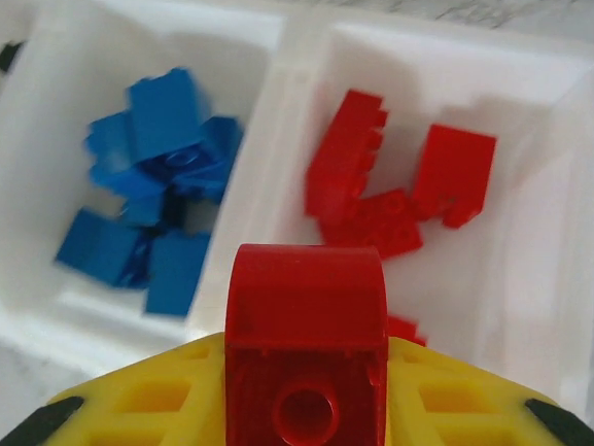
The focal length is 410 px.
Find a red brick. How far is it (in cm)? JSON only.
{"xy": [306, 302], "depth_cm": 7.9}
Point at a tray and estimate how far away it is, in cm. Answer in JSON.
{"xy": [273, 117], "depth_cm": 16.0}
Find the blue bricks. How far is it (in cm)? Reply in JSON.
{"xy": [149, 177], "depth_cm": 19.0}
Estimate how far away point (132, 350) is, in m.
0.180
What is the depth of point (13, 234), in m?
0.182
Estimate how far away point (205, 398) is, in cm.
6.4
